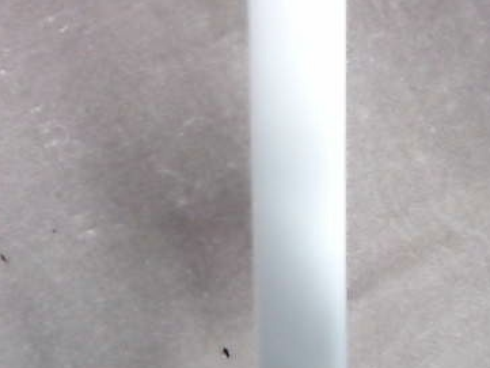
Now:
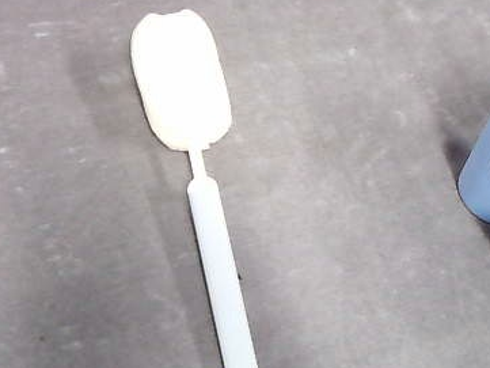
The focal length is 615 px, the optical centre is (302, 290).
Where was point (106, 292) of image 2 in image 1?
[112, 173]
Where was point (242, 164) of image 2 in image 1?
[241, 5]
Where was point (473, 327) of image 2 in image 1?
out of view
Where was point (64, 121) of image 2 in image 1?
out of view
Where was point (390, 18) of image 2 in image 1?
out of view
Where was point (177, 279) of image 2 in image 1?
[186, 148]
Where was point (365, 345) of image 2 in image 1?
[403, 195]
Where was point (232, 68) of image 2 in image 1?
out of view
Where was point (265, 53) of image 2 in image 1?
out of view
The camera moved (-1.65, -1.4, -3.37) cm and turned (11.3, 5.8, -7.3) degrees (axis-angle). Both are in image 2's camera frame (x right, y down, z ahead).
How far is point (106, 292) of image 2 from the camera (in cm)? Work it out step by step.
Same point in image 1: (112, 173)
Lens distortion: small
Corrected for the turn = (112, 173) rotated by (-11.3, -5.8, 7.3) degrees = (56, 266)
Disparity in x = 56 − 106 = -50 px
Pixels from centre = 56 − 302 = -246 px
Depth = (focal length × move right − pixels from centre × move ahead) ÷ disparity = (615 × (-1.65) − (-246) × (-3.37)) ÷ (-50) = (-1014.75 − 829.02) ÷ (-50) = -1843.77 ÷ (-50) = 36.9 cm
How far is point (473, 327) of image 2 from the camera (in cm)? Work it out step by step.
Same point in image 1: out of view, so can't triangulate
Depth ≈ 41.0 cm
